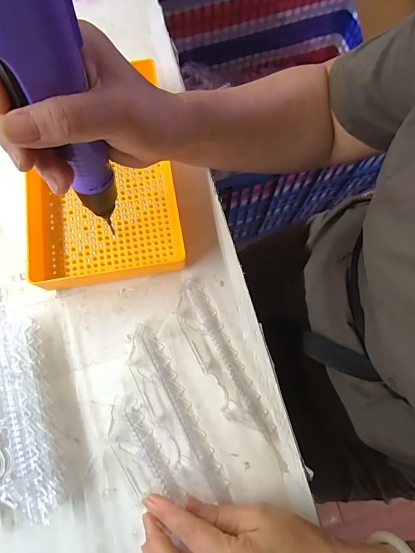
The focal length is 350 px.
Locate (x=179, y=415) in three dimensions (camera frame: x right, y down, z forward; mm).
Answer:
(-26, 130, 321)

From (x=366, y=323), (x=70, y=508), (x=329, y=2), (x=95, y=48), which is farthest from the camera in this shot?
(x=329, y=2)

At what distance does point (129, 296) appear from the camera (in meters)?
0.35

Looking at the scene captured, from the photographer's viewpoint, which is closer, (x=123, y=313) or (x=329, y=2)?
(x=123, y=313)

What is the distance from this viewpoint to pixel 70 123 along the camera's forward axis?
0.18 meters

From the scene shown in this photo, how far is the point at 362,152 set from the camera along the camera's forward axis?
0.35 metres

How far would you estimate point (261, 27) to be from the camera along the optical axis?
3.528 ft

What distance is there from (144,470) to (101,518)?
0.05 meters

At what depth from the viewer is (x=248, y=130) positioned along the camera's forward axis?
11.47 inches

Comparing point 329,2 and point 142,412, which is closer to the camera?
point 142,412

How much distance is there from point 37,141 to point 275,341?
1.405ft

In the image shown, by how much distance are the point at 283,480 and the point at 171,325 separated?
17.2cm

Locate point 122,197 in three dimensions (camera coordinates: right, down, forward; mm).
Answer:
(-91, -85, 371)

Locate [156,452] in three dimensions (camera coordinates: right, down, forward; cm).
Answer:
(-4.6, 15.9, 31.0)

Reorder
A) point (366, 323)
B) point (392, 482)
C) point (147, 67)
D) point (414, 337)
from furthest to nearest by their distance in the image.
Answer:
point (392, 482) → point (147, 67) → point (366, 323) → point (414, 337)

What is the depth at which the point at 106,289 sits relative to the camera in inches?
13.93

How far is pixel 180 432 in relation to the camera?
31.6 cm

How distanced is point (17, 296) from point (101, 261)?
0.09 meters

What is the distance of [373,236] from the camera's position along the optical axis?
284 millimetres

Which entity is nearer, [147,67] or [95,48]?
[95,48]

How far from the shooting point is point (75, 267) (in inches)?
13.71

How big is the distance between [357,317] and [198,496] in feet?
0.76

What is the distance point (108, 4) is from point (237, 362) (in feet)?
1.61
